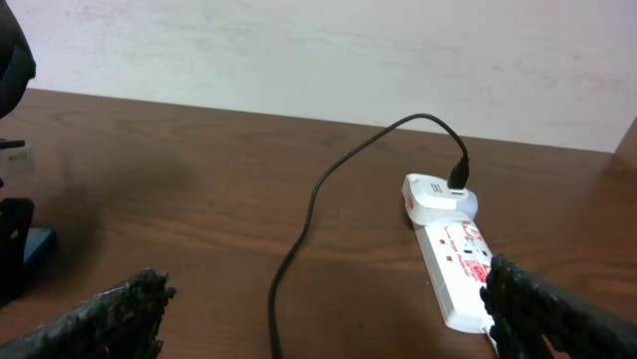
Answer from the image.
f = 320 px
Operator: Depth reading at the surface at (573, 49)?
Robot: 0.517 m
Operator: Depth reading at the surface at (127, 312)?
Robot: 0.077 m
Operator: Depth reading at the surface at (221, 136)?
Robot: 0.519 m
Operator: Depth reading at the surface at (457, 90)?
Robot: 0.557 m
